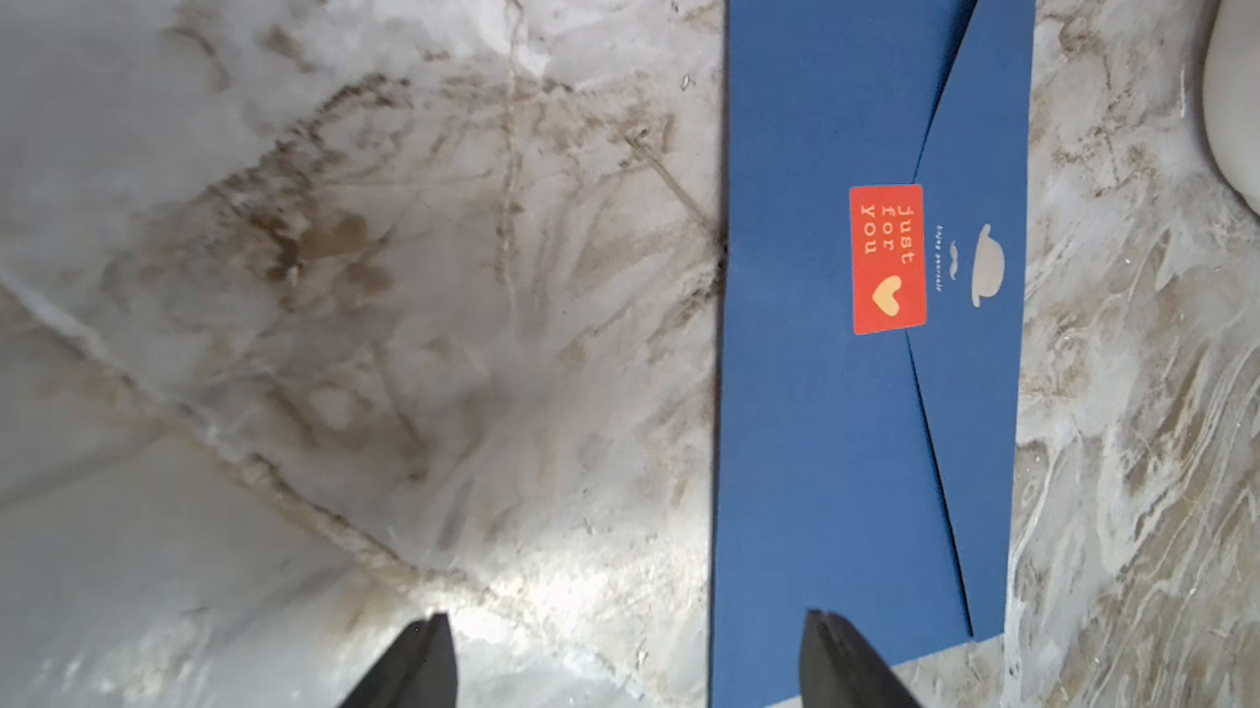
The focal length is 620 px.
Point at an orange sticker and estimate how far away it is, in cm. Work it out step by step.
Pixel: (887, 260)
Edge pixels: (886, 187), (891, 329)
Span in the image = √((891 - 886)² + (329 - 187)²) = 142 px
Real span ≈ 3.7 cm
Distance = focal length · real span / span in the image = 620 · 3.7 / 142 = 16.2 cm
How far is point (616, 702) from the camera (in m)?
0.143
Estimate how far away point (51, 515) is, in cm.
10.1
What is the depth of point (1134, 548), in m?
0.225
